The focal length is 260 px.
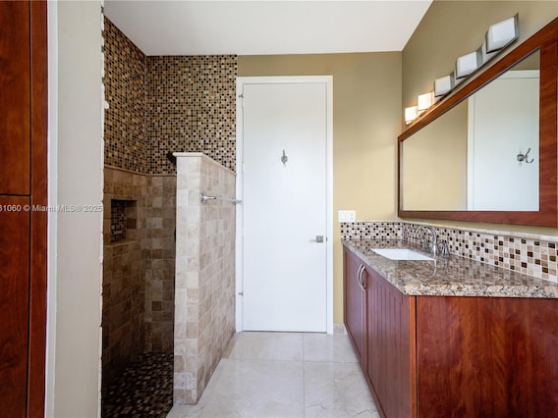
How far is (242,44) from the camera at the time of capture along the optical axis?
2336 millimetres

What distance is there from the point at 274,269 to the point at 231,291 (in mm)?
444

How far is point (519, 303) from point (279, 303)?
186 centimetres

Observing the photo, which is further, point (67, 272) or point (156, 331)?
point (156, 331)

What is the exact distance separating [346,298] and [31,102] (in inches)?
91.1

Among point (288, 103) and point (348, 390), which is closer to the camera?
point (348, 390)

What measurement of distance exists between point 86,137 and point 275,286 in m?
1.96

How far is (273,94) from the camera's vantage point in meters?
2.47

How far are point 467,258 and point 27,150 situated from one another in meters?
1.91

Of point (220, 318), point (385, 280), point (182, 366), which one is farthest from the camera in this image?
point (220, 318)

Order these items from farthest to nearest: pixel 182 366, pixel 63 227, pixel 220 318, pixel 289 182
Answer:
pixel 289 182
pixel 220 318
pixel 182 366
pixel 63 227

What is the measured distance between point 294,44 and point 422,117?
1.31 meters

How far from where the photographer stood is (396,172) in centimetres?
237

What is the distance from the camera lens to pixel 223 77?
2.50m

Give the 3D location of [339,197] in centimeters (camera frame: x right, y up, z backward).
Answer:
(59, 11, -241)

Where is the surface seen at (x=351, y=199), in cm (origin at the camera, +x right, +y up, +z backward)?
(70, 9, -241)

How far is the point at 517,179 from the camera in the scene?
1.06 metres

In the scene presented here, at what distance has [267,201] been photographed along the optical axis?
8.06ft

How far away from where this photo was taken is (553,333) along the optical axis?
868mm

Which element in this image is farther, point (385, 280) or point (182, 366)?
point (182, 366)

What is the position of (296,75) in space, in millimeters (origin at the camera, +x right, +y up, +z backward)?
(174, 1292, -2451)

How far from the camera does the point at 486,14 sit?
1.29 meters

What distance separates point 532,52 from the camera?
0.98 m
